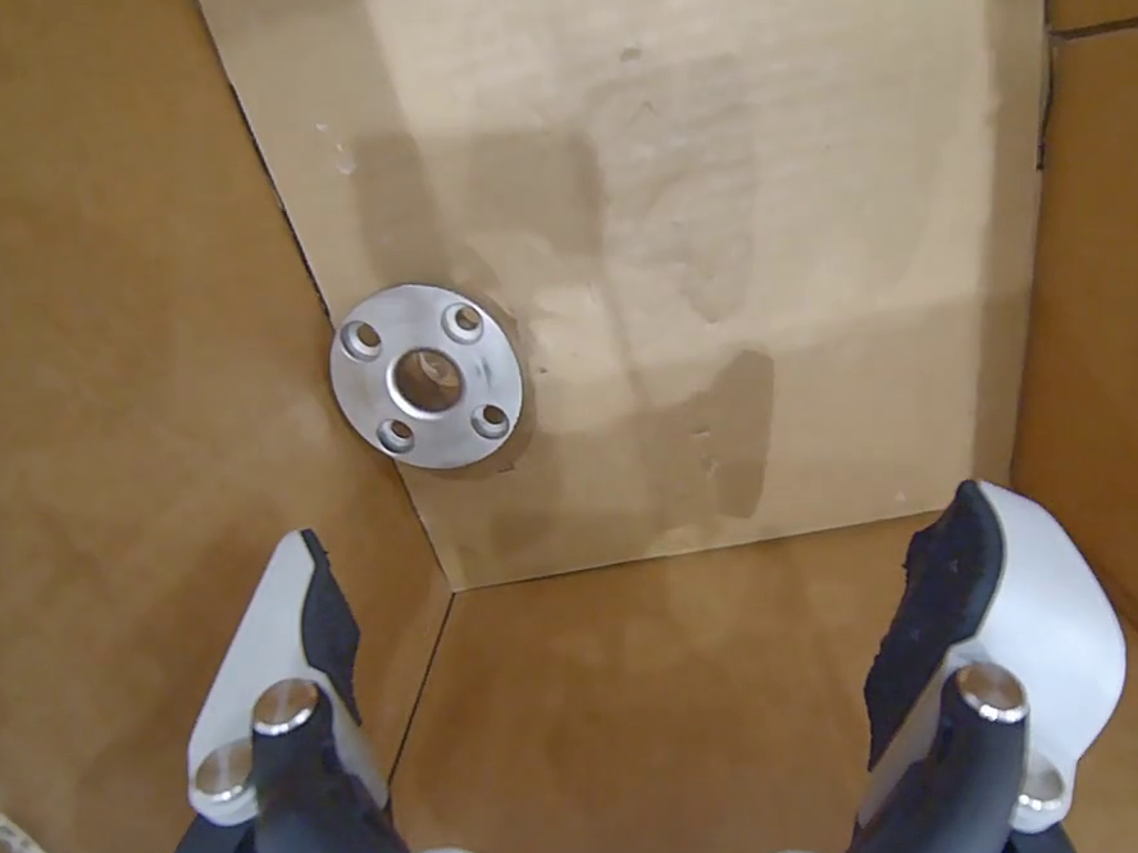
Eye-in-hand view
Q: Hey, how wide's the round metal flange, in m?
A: 0.054
